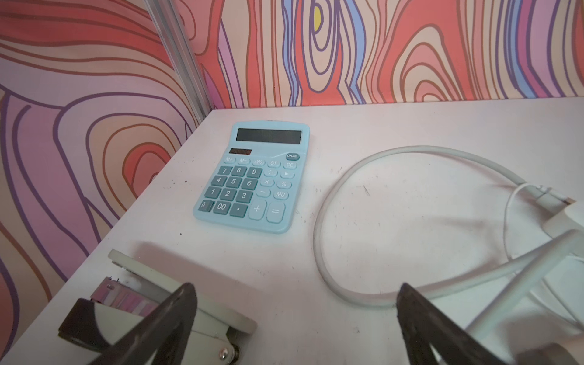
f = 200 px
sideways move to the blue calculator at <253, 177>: left 4.9 cm
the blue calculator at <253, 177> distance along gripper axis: 16.1 cm
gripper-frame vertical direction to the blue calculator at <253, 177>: down
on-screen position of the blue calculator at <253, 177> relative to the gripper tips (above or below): above
